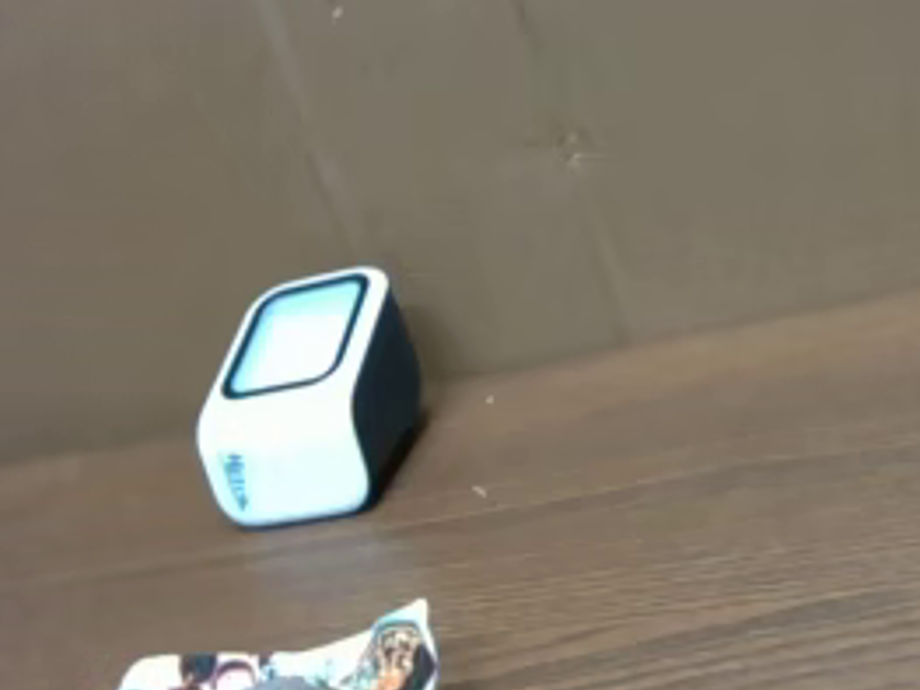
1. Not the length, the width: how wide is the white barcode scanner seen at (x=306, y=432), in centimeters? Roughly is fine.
I'd put it at 12 centimeters.
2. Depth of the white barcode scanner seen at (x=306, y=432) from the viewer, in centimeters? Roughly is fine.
56 centimeters or so.
